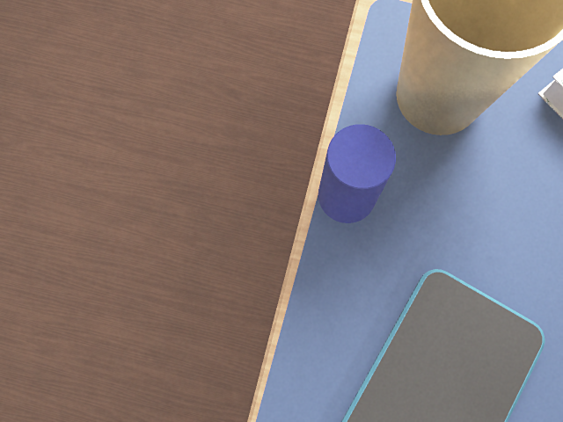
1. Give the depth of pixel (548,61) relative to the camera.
41.2 centimetres
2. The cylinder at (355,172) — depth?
32.1 centimetres
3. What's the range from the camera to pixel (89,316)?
107.4 centimetres
